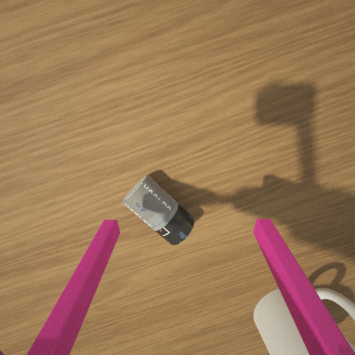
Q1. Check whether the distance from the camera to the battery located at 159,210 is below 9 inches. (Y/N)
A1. Y

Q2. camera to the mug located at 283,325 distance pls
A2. The mug located at 283,325 sits about 7.3 inches away.

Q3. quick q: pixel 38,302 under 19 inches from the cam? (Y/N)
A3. Y

